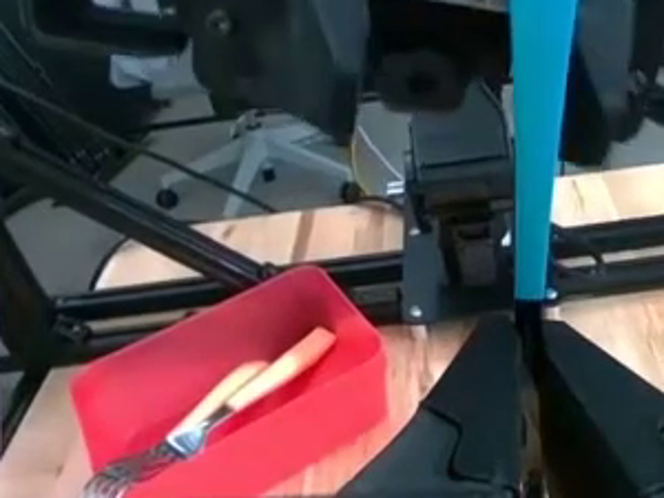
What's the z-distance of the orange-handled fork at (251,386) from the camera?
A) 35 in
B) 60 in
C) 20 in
C)
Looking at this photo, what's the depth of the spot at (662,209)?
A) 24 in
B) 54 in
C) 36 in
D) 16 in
A)
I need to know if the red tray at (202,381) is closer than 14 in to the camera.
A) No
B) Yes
A)
